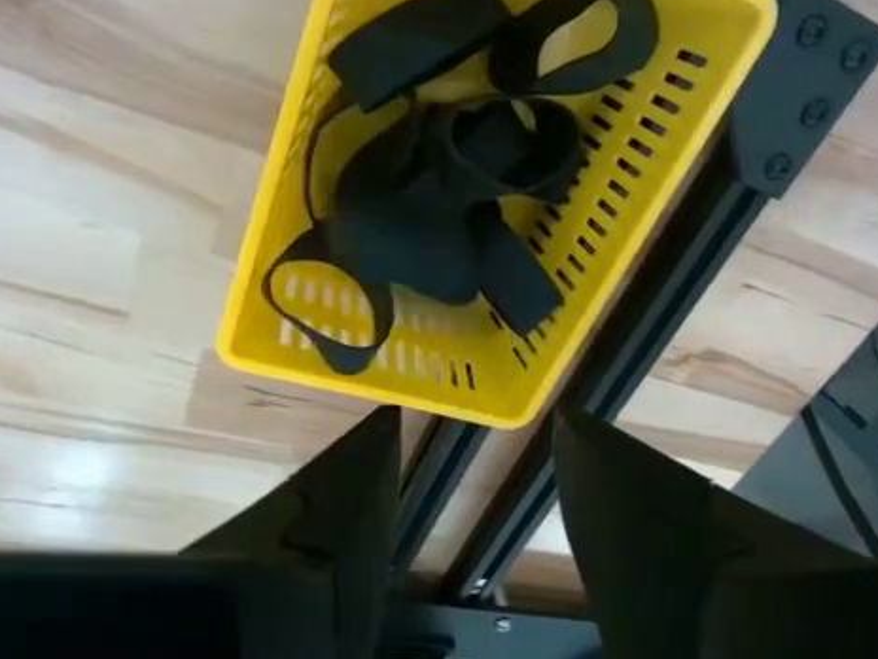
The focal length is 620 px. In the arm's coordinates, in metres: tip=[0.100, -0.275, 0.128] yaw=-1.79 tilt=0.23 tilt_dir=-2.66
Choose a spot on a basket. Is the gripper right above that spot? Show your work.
Basket: at (383, 343)
Spot straight below the gripper: (406, 221)
Offset right in the picture ≈ -0.008 m
Offset up in the picture ≈ -0.048 m
Picture right, in the arm's axes = (cos(yaw), sin(yaw)) = (cos(-1.79), sin(-1.79)) = (-0.217, -0.976)
Picture up, in the arm's axes = (-sin(yaw), cos(yaw)) = (0.976, -0.217)
Move = offset right × picture right + offset up × picture up = -0.008 × (-0.217, -0.976) + (-0.048) × (0.976, -0.217) = (-0.045, 0.018) m
Target = tip + move = (0.100, -0.275) + (-0.045, 0.018) = (0.055, -0.257) m
Distance to move = √((-0.045)² + 0.018²) = 0.048 m
Lined up (within 0.02 m)? 0.048 ≥ 0.02, so no
